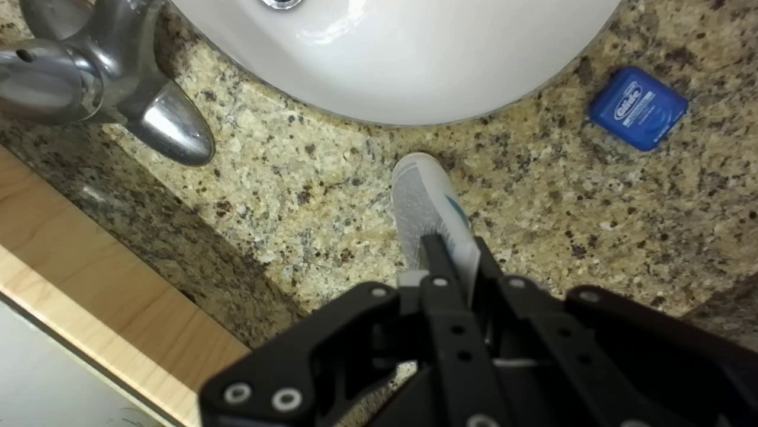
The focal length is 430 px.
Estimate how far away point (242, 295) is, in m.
0.340
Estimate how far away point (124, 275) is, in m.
0.268
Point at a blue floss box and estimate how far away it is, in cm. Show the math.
Position in the image: (639, 108)
Edge pixels: (604, 87), (670, 129)
Size in pixels = √((670 - 604)² + (129 - 87)²) = 78 px
Physical size ≈ 5.0 cm
Distance from the camera = focal length · physical size / size in pixels = 430 · 5.0 / 78 = 27.6 cm
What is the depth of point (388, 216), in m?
0.349
